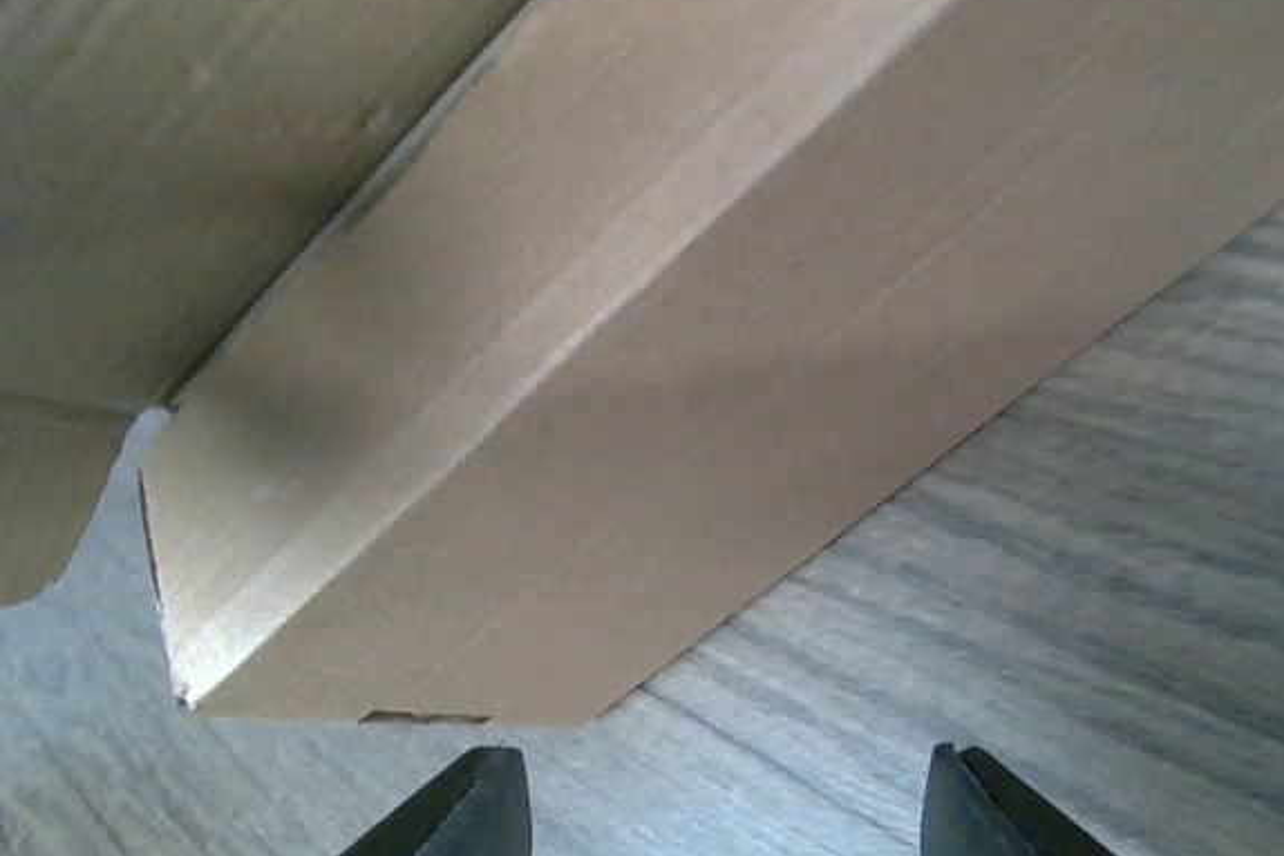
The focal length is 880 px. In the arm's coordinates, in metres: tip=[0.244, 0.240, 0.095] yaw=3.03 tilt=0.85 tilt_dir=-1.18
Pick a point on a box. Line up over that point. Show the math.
Box: pixel (763, 215)
Spot straight below the gripper: (932, 774)
Error right in the picture ≈ 0.011 m (measured parallel to the ground, though from here the point appears left of the landing spot)
Error up in the picture ≈ 0.064 m
Picture right, in the arm's axes = (cos(yaw), sin(yaw)) = (cos(3.03), sin(3.03)) = (-0.994, 0.111)
Picture up, in the arm's axes = (-sin(yaw), cos(yaw)) = (-0.111, -0.994)
Move = error right × picture right + error up × picture up = 0.011 × (-0.994, 0.111) + 0.064 × (-0.111, -0.994) = (-0.018, -0.062) m
Goal = tip + move = (0.244, 0.240) + (-0.018, -0.062) = (0.226, 0.178) m
Distance to move = √((-0.018)² + (-0.062)²) = 0.065 m
Lined up before the move (within 0.02 m)? 0.065 ≥ 0.02, so no
